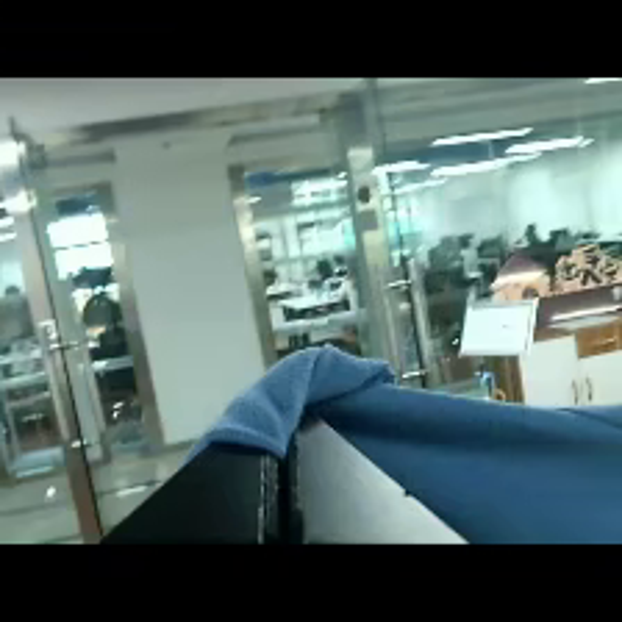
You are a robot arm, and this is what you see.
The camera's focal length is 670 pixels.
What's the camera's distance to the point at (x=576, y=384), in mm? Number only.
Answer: 2320
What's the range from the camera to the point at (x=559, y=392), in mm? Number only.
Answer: 2303
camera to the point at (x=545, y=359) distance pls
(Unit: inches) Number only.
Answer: 90.3
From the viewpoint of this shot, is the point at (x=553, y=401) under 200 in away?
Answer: yes
